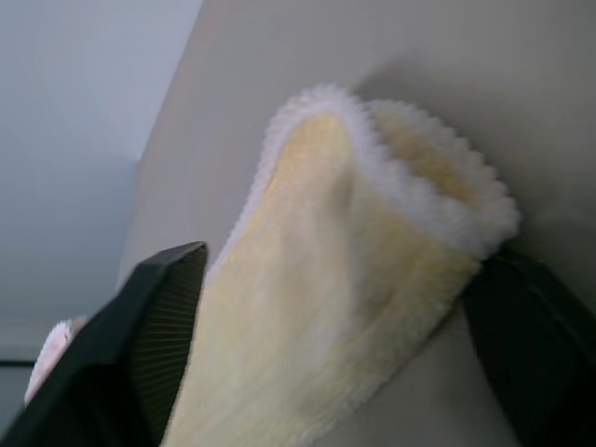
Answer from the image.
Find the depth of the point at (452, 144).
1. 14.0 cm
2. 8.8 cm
2. 8.8 cm
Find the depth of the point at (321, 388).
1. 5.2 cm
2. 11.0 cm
2. 11.0 cm
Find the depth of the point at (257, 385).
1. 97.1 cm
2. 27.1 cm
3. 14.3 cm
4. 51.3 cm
3. 14.3 cm
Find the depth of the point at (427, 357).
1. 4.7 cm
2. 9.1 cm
2. 9.1 cm
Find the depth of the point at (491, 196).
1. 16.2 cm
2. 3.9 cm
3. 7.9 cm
3. 7.9 cm
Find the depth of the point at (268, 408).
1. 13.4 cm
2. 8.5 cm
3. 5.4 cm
1. 13.4 cm
